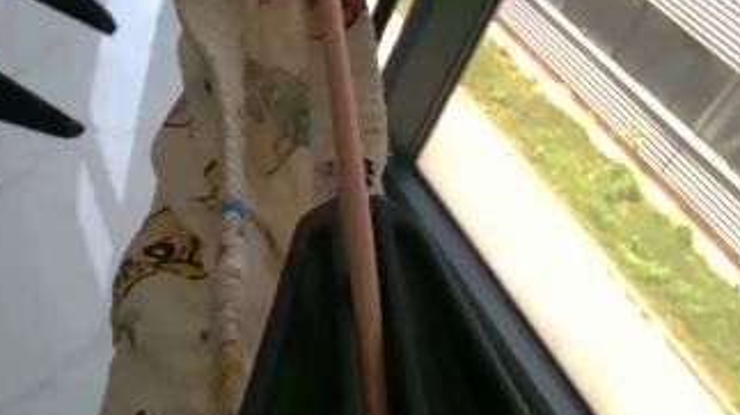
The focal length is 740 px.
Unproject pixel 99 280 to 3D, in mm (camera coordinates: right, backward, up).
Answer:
(-438, -1158, -118)

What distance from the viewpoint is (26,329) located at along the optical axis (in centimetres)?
105.4

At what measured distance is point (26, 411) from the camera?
3.193 feet

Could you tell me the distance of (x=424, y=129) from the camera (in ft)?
4.88

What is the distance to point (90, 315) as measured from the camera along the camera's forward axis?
1.11 m

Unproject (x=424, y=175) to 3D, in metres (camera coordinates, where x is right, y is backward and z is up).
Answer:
(0.107, -1.541, 0.064)

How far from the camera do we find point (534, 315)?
1360 millimetres

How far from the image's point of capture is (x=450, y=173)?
150.5 cm

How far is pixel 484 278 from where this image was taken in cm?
138.4

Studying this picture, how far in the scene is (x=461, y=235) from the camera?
1.46 m

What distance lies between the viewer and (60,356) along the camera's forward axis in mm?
1045
